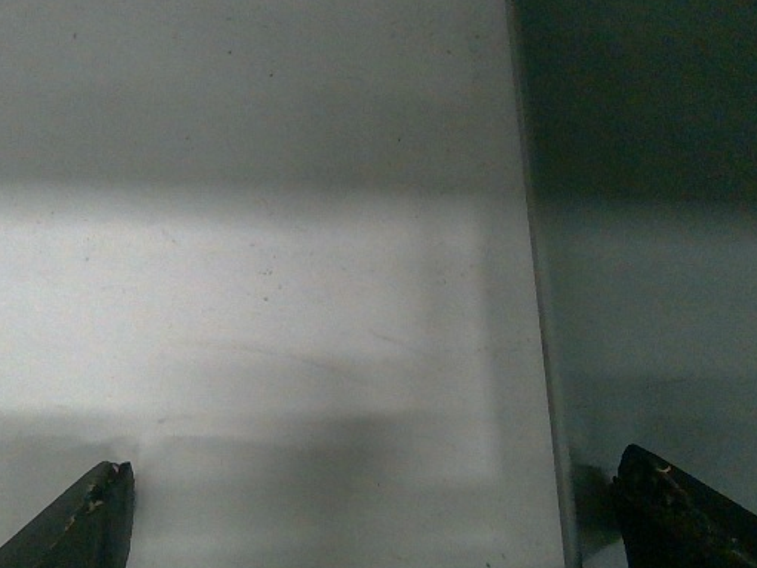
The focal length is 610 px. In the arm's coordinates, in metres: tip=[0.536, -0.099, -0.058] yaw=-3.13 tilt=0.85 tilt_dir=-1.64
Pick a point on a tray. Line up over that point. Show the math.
Tray: pixel (273, 315)
Where the gripper would land: (364, 483)
Gap right in the picture ≈ -0.016 m
Gap up in the picture ≈ 0.030 m
Picture right, in the arm's axes = (cos(yaw), sin(yaw)) = (cos(-3.13), sin(-3.13)) = (-1.000, -0.012)
Picture up, in the arm's axes = (-sin(yaw), cos(yaw)) = (0.012, -1.000)
Move = gap right × picture right + gap up × picture up = -0.016 × (-1.000, -0.012) + 0.030 × (0.012, -1.000) = (0.016, -0.030) m
Goal = tip + move = (0.536, -0.099) + (0.016, -0.030) = (0.552, -0.129) m
Distance to move = √(0.016² + (-0.030)²) = 0.034 m
Already lined up (within 0.02 m)? 0.034 ≥ 0.02, so no
